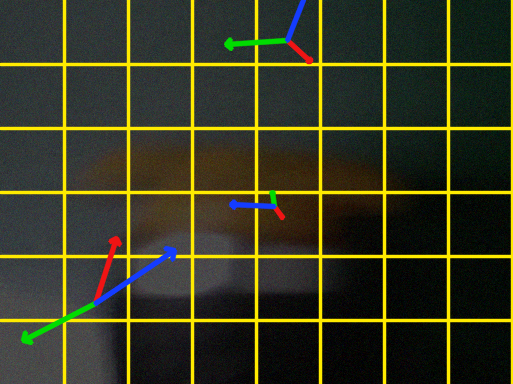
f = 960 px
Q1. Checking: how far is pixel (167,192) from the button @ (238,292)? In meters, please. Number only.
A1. 0.014

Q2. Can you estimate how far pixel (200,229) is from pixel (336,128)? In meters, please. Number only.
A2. 0.037

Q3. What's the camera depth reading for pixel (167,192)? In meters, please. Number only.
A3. 0.104

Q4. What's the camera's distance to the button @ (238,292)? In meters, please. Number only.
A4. 0.099

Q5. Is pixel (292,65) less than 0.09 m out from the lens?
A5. No.

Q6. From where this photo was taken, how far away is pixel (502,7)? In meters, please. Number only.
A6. 0.132

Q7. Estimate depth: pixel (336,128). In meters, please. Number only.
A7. 0.131

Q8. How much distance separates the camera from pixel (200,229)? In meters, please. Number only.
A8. 0.101

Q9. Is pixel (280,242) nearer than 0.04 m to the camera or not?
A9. No.

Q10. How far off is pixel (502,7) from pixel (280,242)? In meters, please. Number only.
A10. 0.053

